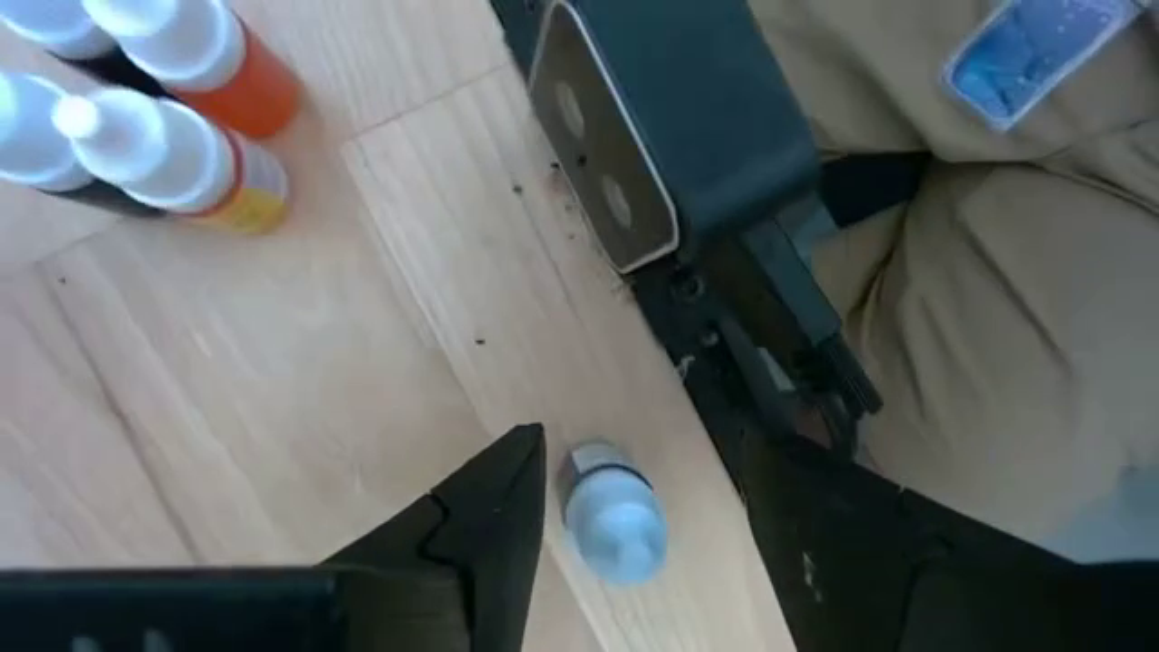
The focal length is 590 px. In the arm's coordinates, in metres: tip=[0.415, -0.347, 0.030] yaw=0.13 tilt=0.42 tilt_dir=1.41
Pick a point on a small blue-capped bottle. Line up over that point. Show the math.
Small blue-capped bottle: at (613, 517)
Spot straight below the gripper: (618, 422)
Offset right in the image ≈ -0.007 m
Offset up in the image ≈ -0.010 m
Image right, in the arm's axes = (cos(yaw), sin(yaw)) = (cos(0.13), sin(0.13)) = (0.992, 0.130)
Image up, in the arm's axes = (-sin(yaw), cos(yaw)) = (-0.130, 0.992)
Move = offset right * image right + offset up * image up = -0.007 * (0.992, 0.130) + (-0.010) * (-0.130, 0.992) = (-0.006, -0.011) m
Target = tip + move = (0.415, -0.347) + (-0.006, -0.011) = (0.409, -0.358) m
Distance to move = sqrt((-0.006)^2 + (-0.011)^2) = 0.013 m
Lined up before moving (within 0.02 m)? 0.013 < 0.02, so yes
